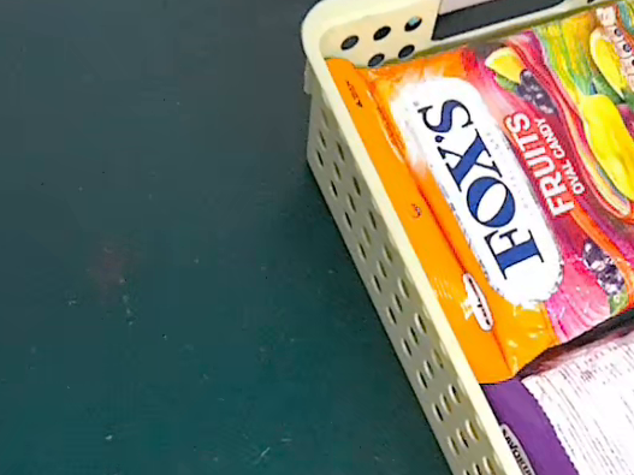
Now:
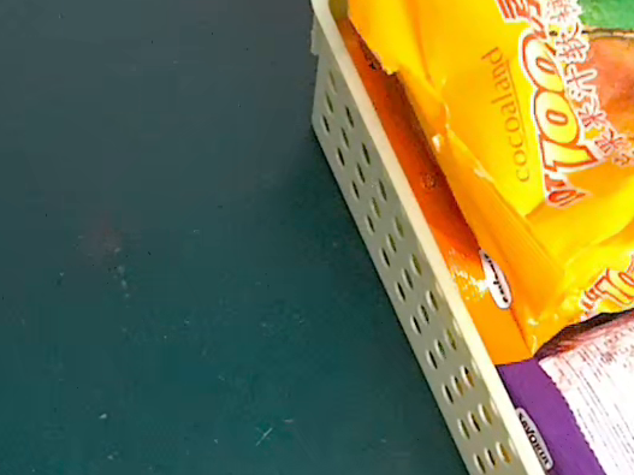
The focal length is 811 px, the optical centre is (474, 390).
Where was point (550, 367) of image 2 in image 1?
[532, 385]
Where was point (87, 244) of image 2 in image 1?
[93, 275]
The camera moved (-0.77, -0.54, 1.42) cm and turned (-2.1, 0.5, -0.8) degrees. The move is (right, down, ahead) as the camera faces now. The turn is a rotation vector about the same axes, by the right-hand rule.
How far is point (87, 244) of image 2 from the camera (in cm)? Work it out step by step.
In image 1: (93, 275)
Lens distortion: small, but non-square pixels can throw off triangulation
Depth by eye ~ 31.6 cm
